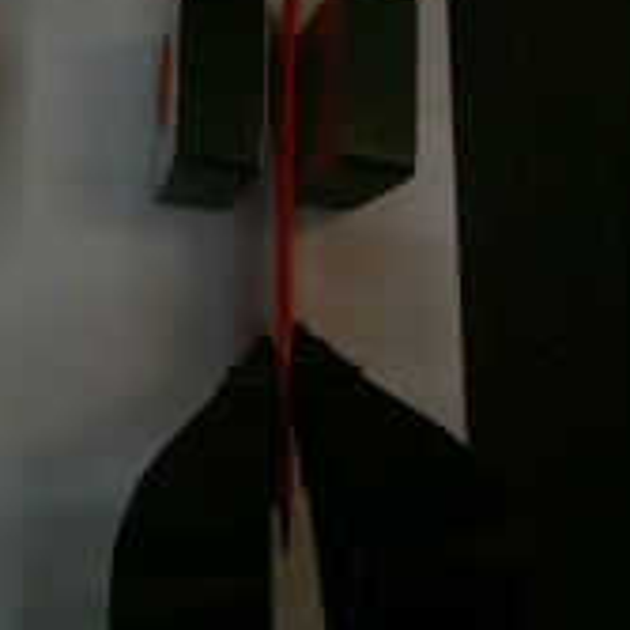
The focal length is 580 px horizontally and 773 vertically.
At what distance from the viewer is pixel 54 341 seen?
0.142 meters

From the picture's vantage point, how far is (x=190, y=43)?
0.122 meters

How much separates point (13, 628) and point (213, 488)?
87 mm

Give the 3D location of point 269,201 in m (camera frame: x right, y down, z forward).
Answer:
(-0.013, -0.024, 0.162)

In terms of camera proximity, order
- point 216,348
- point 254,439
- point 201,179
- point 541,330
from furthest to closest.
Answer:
1. point 541,330
2. point 216,348
3. point 201,179
4. point 254,439

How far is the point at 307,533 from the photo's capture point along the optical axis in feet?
0.526

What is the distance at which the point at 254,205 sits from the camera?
0.525 feet

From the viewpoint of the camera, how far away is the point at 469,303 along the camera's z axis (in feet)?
0.590

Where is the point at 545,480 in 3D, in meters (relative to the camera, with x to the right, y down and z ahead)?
(0.069, 0.038, 0.184)

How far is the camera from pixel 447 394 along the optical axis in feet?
0.571

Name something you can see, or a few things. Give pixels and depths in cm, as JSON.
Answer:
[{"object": "white board", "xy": [5, 397], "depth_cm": 13.8}]

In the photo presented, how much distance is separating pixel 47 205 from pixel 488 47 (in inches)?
5.46

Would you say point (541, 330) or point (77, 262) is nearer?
point (77, 262)

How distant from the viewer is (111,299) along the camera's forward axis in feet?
0.481

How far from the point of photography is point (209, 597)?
2.79 inches

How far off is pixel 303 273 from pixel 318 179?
27 mm

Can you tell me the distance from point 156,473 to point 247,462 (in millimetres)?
14

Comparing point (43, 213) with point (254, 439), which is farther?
point (43, 213)
